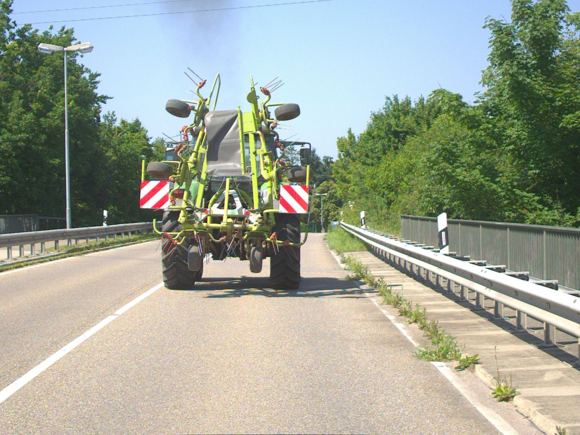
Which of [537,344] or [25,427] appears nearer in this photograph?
[25,427]

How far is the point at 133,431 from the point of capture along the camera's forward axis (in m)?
8.19

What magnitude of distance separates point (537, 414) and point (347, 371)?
2.76 m

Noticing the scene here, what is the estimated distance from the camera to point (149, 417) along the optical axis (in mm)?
8804

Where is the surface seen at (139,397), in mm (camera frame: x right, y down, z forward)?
(-1172, 1393, 9636)

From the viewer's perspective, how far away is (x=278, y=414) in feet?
29.4

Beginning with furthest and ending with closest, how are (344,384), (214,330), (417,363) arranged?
(214,330) > (417,363) > (344,384)

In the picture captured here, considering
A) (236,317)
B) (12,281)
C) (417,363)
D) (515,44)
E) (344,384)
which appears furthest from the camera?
(515,44)

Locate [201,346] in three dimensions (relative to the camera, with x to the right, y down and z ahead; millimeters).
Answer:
(-927, 1338, 12970)

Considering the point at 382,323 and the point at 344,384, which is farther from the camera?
the point at 382,323

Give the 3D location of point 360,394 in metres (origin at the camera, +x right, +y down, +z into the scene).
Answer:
(0.56, 1.40, 9.91)

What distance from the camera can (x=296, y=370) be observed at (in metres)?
11.3

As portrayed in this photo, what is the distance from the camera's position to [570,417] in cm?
844

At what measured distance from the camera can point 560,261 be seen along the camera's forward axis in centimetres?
1578

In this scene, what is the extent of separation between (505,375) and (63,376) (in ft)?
12.5

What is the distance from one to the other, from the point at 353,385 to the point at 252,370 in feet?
3.87

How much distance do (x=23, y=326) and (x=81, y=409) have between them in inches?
237

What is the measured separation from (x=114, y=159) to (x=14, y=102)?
22534 mm

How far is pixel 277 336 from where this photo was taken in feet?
45.5

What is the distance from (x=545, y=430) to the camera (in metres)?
8.16

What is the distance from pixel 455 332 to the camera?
13.7 metres

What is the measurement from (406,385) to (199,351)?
2.93 metres

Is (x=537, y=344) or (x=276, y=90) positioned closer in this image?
(x=537, y=344)
